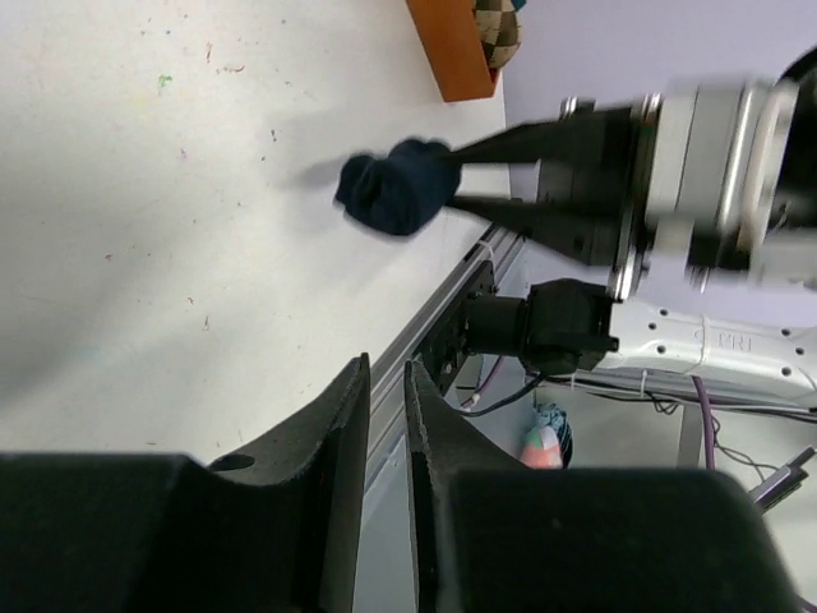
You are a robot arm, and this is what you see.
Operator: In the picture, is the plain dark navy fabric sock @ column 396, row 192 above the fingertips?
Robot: Yes
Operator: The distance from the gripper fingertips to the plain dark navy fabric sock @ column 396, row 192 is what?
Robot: Around 4.1 inches
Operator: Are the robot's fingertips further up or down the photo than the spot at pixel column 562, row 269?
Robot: Down
